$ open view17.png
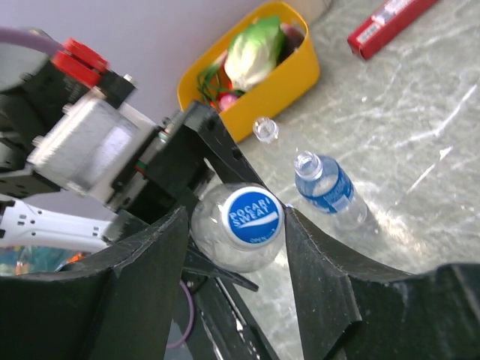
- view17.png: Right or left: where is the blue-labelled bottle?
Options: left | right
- right
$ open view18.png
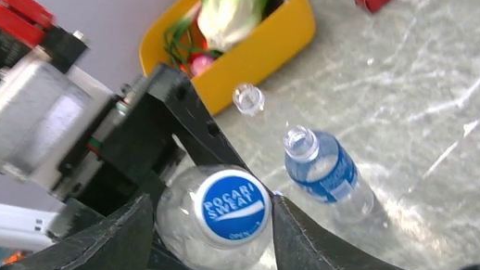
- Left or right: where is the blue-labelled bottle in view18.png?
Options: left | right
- right
